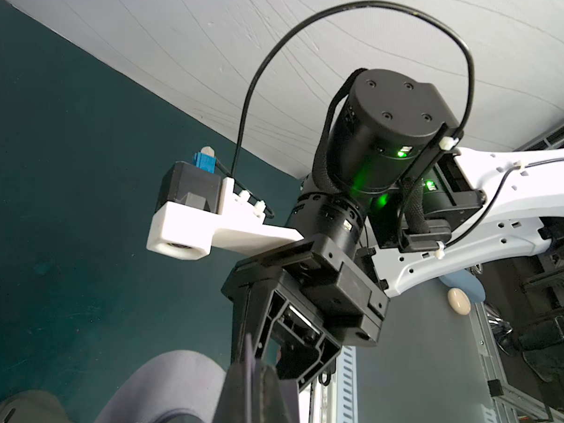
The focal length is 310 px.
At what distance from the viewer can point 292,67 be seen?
0.590 meters

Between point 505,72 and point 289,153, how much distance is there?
401 millimetres

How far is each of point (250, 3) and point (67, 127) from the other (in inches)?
13.88

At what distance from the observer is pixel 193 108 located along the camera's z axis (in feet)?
2.148

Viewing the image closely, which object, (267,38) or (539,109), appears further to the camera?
(539,109)

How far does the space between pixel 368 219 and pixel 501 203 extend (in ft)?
0.393

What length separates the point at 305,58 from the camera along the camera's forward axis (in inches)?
22.70

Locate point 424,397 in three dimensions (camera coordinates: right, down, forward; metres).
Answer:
(0.256, 0.318, 0.606)

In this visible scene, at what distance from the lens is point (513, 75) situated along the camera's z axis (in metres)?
0.562

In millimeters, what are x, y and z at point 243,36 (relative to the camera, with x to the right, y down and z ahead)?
(-72, -296, 560)

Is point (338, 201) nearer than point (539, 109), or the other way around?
point (338, 201)

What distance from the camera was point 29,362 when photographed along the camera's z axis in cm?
30.8

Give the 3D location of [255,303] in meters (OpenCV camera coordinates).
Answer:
(-0.017, 0.052, 0.192)

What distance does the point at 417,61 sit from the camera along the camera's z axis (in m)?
0.562

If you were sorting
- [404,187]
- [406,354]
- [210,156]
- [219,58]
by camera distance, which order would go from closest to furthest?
1. [210,156]
2. [404,187]
3. [219,58]
4. [406,354]

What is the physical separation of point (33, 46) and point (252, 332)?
0.606 metres

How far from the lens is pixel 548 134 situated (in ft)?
2.062

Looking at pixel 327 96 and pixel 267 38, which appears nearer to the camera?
pixel 267 38

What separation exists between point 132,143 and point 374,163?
446mm

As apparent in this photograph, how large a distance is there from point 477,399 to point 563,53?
0.615 meters

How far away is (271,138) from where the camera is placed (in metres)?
0.700

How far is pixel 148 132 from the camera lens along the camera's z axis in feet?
1.785

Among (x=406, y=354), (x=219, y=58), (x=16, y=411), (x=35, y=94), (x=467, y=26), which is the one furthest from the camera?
(x=406, y=354)
